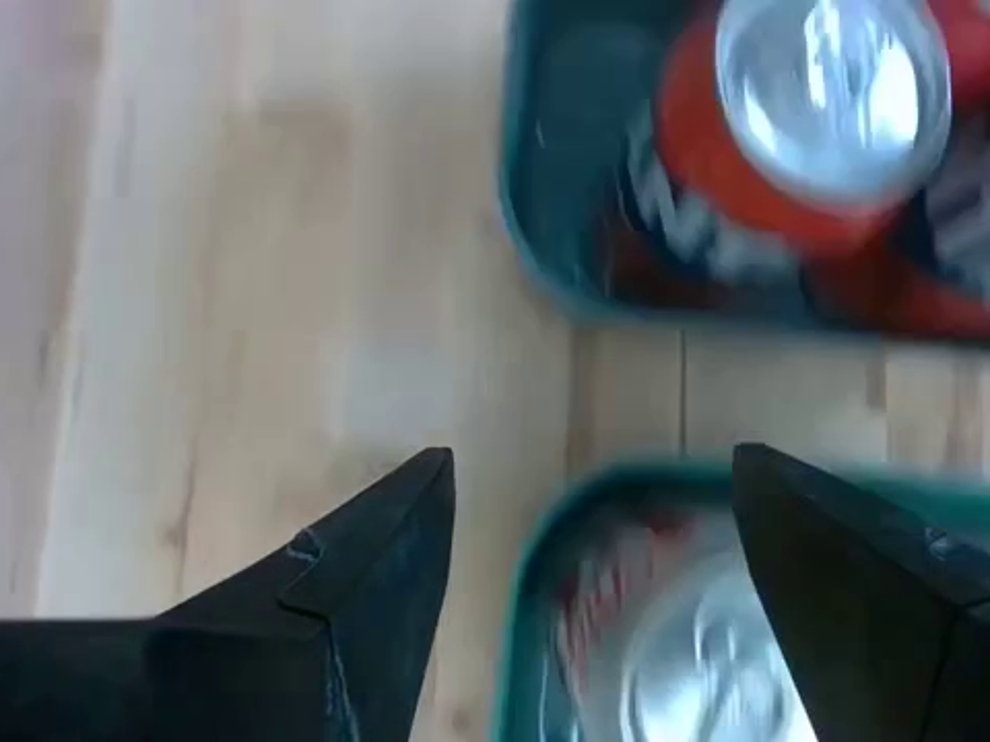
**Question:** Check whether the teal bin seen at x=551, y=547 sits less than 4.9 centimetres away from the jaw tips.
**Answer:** no

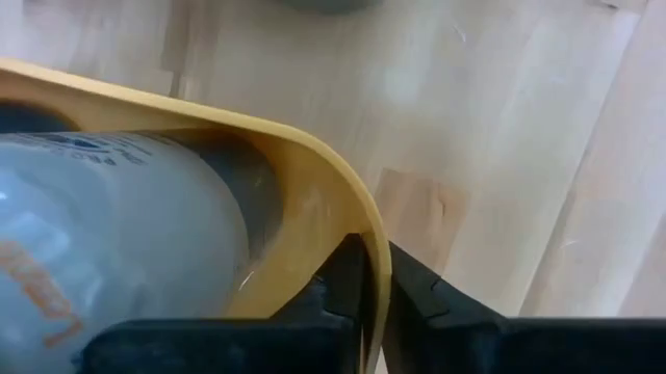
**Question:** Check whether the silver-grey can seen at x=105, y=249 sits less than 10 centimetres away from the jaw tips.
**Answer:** yes

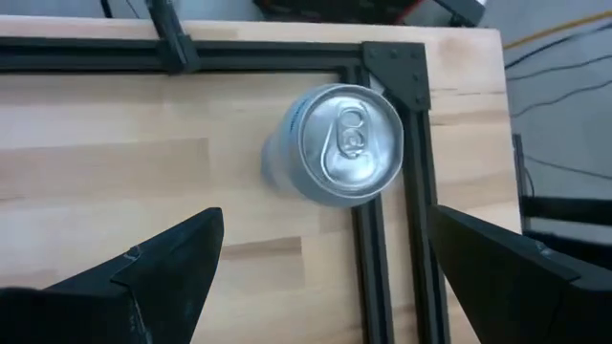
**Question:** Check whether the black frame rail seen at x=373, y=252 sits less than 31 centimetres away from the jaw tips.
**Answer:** yes

